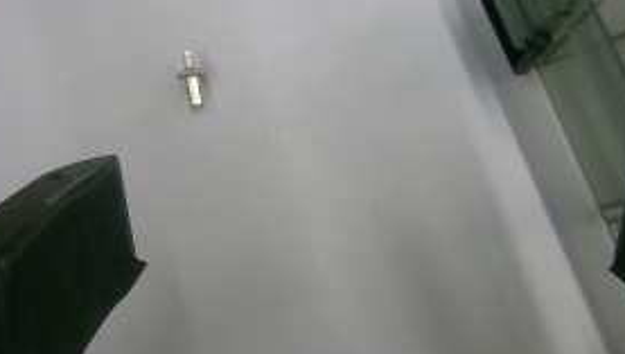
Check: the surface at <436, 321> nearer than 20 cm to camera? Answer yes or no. Yes
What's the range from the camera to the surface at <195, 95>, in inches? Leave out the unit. 6.1
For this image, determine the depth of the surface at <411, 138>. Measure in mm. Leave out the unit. 149
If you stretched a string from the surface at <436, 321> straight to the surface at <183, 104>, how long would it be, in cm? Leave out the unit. 10.3
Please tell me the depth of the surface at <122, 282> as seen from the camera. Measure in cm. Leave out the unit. 8.4
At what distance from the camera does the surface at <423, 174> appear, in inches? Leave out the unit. 5.8
